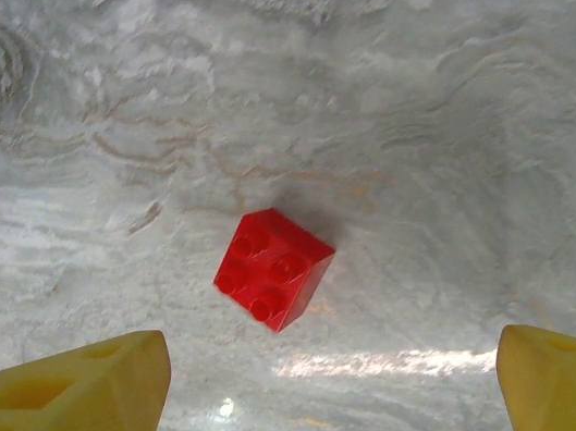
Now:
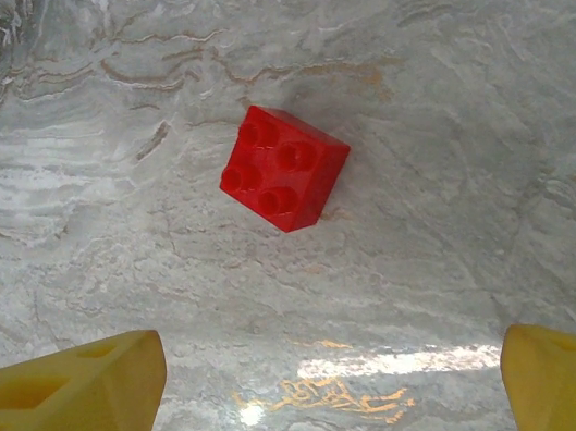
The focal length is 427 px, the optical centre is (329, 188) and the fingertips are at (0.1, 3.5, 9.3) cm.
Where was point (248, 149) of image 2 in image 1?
[242, 259]
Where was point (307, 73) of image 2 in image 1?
[297, 177]
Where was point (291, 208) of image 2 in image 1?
[280, 312]
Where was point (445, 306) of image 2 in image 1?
[417, 399]
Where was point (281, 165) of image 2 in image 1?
[272, 276]
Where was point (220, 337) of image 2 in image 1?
[209, 406]
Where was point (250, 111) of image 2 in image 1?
[244, 221]
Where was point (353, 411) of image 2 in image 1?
out of view
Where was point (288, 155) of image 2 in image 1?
[279, 268]
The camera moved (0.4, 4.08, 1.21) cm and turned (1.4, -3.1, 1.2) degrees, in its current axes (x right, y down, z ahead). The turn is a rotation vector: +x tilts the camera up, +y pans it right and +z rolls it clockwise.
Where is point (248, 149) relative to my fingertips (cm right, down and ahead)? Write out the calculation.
Match in image 1: (242, 259)
Lens distortion: small
Corrected for the turn = (242, 259) rotated by (-1.4, 3.1, -1.2) degrees = (267, 271)
Shift in y = 271 - 149 = 122 px
Pixels from centre = 271 - 188 = 83 px
Depth = (focal length * move down - pixels from centre * move ahead) / shift = (427 * 4.08 - 83 * 1.21) / 122 = (1742.16 - 100.43) / 122 = 1641.73 / 122 = 13.5 cm
Right of the camera = (x - centre x) * depth / focal length = (248 - 329) * 13.5 / 427 = -2.6 cm
Down from the camera = (y - centre y) * depth / focal length = (149 - 188) * 13.5 / 427 = -1.2 cm
Offset = (right, down, depth) - fingertips = (-2.6, -1.2, 13.5) - (0.1, 3.5, 9.3) = (-2.7, -4.7, 4.2) cm
Would the fingertips close on that exact spot? no
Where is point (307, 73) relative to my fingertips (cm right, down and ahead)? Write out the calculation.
Match in image 1: (297, 177)
Lens distortion: small
Corrected for the turn = (297, 177) rotated by (-1.4, 3.1, -1.2) degrees = (320, 188)
Shift in y = 188 - 73 = 115 px
Pixels from centre = 188 - 188 = 0 px
Depth = (focal length * move down - pixels from centre * move ahead) / shift = (427 * 4.08 - 0 * 1.21) / 115 = (1742.16 - 0) / 115 = 1742.16 / 115 = 15.1 cm
Right of the camera = (x - centre x) * depth / focal length = (307 - 329) * 15.1 / 427 = -0.8 cm
Down from the camera = (y - centre y) * depth / focal length = (73 - 188) * 15.1 / 427 = -4.1 cm
Offset = (right, down, depth) - fingertips = (-0.8, -4.1, 15.1) - (0.1, 3.5, 9.3) = (-0.9, -7.6, 5.8) cm
Would the fingertips close on that exact spot? no
